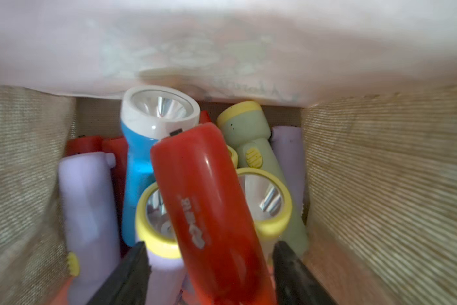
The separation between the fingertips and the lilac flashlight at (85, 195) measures twelve centimetres.
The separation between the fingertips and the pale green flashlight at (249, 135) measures eleven centimetres.
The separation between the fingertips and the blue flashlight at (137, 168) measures seven centimetres.
